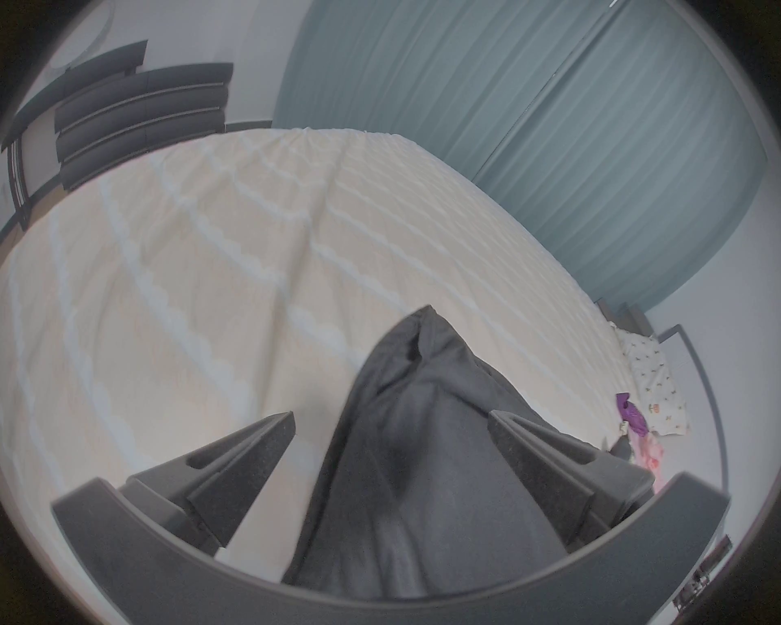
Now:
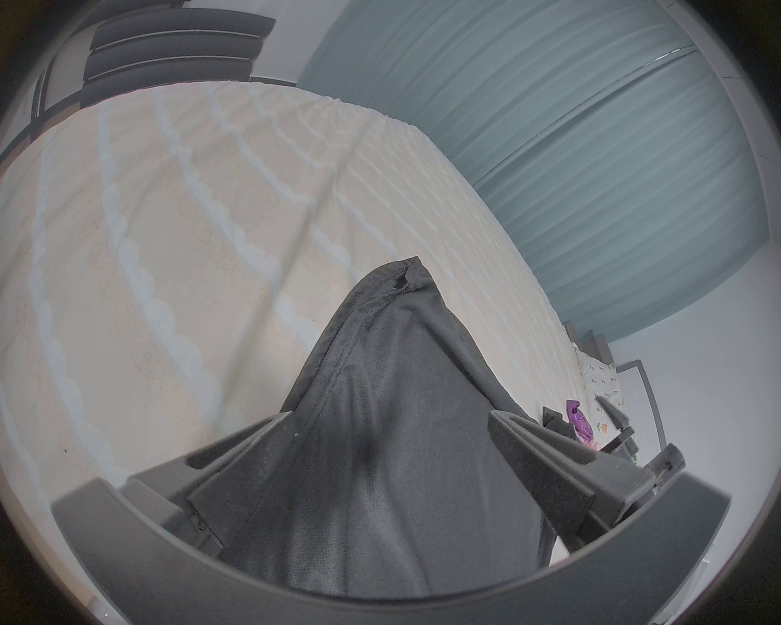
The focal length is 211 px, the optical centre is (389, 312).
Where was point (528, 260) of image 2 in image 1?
[546, 244]
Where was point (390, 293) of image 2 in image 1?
[403, 369]
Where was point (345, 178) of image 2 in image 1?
[326, 222]
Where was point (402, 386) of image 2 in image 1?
[435, 485]
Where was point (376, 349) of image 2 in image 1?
[396, 453]
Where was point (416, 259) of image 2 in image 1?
[429, 309]
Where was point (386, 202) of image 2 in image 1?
[380, 237]
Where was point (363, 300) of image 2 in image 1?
[369, 394]
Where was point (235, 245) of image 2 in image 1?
[201, 366]
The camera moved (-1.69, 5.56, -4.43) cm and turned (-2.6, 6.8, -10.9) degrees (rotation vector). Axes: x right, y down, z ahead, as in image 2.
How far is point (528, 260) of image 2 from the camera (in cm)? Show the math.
Same point in image 1: (546, 244)
Lens distortion: too large to triangulate
Estimated depth: about 128.1 cm
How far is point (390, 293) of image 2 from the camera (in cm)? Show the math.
Same point in image 1: (403, 369)
Lens distortion: small
Corrected for the turn = (403, 369) rotated by (2.6, -6.8, 10.9) degrees = (368, 358)
Disparity in y = 358 - 293 = 65 px
Pixels from centre = 358 - 312 = 46 px
Depth = (focal length * move down - pixels from centre * move ahead) / disparity = (211 * 5.56 - 46 * (-4.43)) / 65 = (1173.16 - (-203.78)) / 65 = 1376.94 / 65 = 21.2 cm
